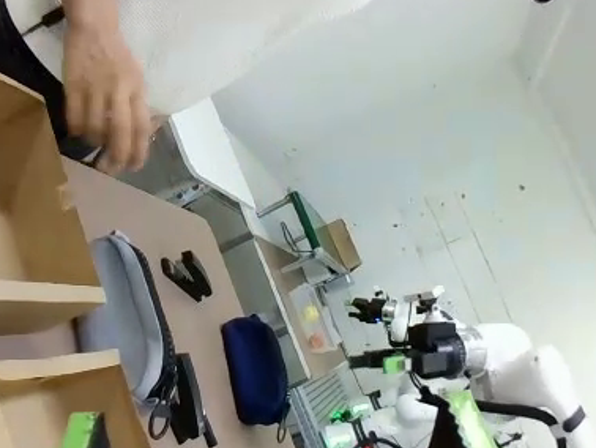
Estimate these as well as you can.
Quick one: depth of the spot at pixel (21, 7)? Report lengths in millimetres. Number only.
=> 693
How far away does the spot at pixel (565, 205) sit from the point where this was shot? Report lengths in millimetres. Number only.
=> 3493
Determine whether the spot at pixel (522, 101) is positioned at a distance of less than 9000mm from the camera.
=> Yes
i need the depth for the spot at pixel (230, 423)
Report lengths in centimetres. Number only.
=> 86.2
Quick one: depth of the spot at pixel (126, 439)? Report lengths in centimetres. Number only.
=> 50.5
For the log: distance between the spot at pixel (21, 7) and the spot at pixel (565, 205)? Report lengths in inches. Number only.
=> 138.8
